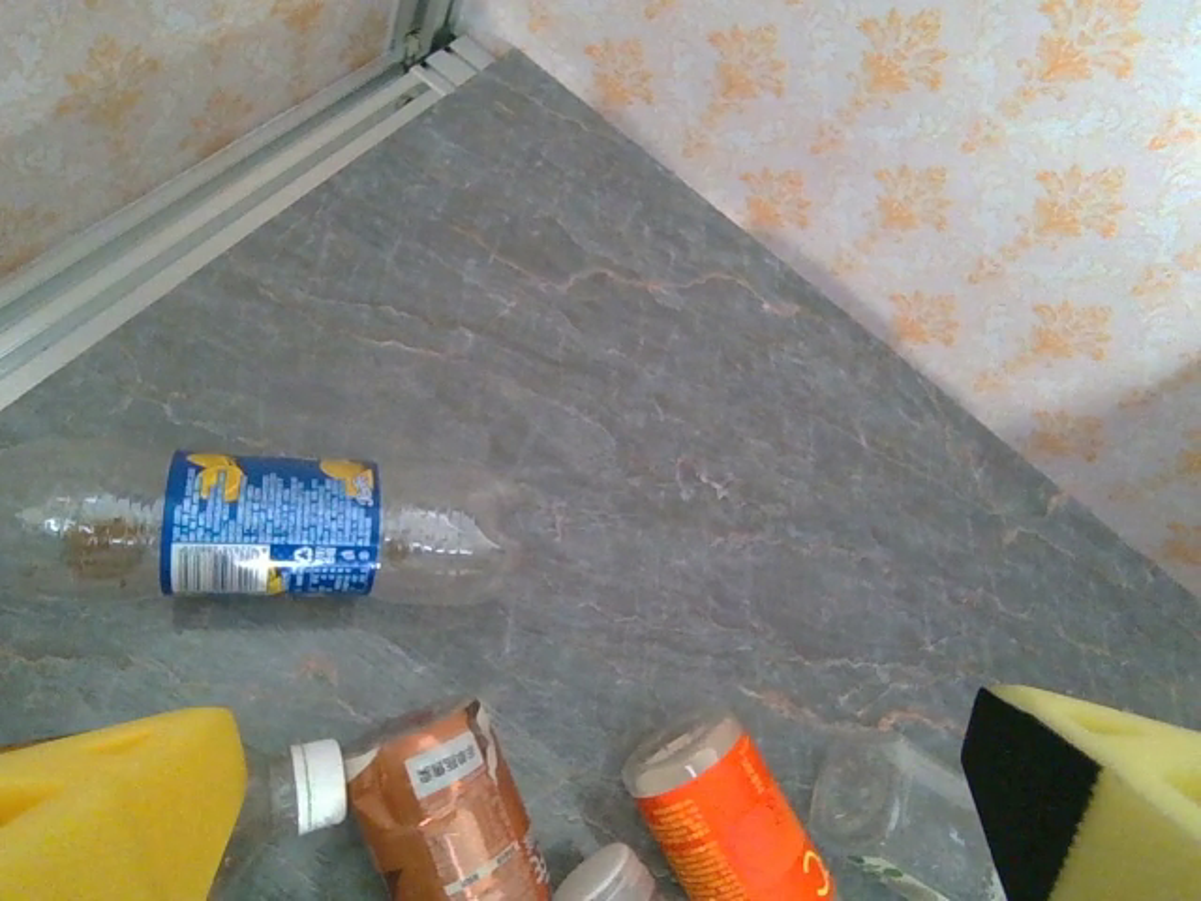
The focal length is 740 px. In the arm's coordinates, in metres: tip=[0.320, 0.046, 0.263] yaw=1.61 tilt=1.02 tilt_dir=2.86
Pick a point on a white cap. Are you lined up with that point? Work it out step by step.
White cap: pixel (319, 770)
Where the gripper would land if lowered straight down: (348, 801)
Gap right in the picture ≈ -0.012 m
Gap up in the picture ≈ 0.009 m
Picture right, in the arm's axes = (cos(yaw), sin(yaw)) = (cos(1.61), sin(1.61)) = (-0.039, 0.999)
Picture up, in the arm's axes = (-sin(yaw), cos(yaw)) = (-0.999, -0.039)
Move = gap right * picture right + gap up * picture up = -0.012 * (-0.039, 0.999) + 0.009 * (-0.999, -0.039) = (-0.009, -0.012) m
Target = tip + move = (0.320, 0.046) + (-0.009, -0.012) = (0.311, 0.034) m
Distance to move = sqrt((-0.009)^2 + (-0.012)^2) = 0.015 m
Lined up (within 0.02 m)? 0.015 < 0.02, so yes
